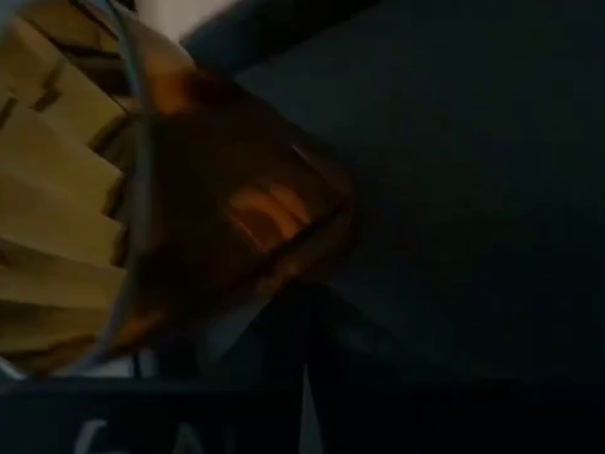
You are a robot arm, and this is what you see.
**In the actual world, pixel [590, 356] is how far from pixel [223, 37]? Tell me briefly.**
Straight line: 17.8 centimetres.

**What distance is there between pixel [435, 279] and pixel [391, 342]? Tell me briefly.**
It's about 7.9 centimetres.

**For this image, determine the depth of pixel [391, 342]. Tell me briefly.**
It's about 7.1 centimetres away.

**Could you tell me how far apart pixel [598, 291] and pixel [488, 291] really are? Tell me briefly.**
2.8 centimetres

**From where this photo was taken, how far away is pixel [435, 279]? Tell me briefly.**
Around 14.4 centimetres.

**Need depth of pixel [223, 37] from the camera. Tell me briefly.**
Approximately 18.0 centimetres.

